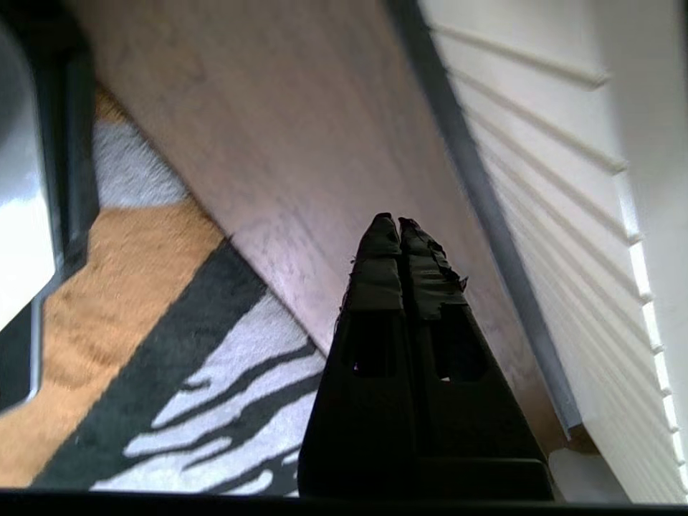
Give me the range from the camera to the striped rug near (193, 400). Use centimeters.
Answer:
Approx. 66.8 cm.
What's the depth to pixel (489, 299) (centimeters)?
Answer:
Approx. 64.1 cm.
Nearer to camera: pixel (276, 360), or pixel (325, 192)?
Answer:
Pixel (325, 192).
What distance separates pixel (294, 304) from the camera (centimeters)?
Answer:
Approx. 61.2 cm.
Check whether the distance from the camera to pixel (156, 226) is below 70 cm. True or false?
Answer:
True.
